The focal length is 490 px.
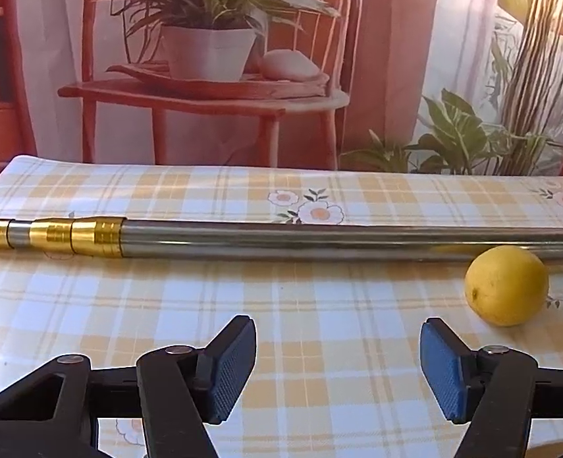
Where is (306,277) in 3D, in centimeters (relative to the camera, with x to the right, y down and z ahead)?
(1.8, 3.4, 35.3)

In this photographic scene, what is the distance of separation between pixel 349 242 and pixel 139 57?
1.754ft

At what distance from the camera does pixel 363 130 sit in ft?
2.569

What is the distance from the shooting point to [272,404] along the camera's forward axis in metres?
0.266

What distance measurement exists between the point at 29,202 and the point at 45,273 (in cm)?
11.3

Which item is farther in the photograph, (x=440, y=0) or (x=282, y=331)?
(x=440, y=0)

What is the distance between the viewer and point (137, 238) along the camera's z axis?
351 mm

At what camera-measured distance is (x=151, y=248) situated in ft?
1.160

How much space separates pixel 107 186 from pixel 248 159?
0.391 m

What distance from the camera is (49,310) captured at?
1.028ft

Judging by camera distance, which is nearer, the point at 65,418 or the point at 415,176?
the point at 65,418

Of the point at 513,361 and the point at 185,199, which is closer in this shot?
the point at 513,361

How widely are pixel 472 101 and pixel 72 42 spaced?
0.656 m

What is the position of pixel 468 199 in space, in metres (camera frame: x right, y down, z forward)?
(0.180, -0.028, 0.451)

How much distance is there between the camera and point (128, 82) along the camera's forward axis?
0.746 m

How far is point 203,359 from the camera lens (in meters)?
0.103

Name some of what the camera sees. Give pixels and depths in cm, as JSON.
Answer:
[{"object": "telescopic metal pole", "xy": [411, 236], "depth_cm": 35.6}]

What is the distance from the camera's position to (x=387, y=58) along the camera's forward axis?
0.705 m
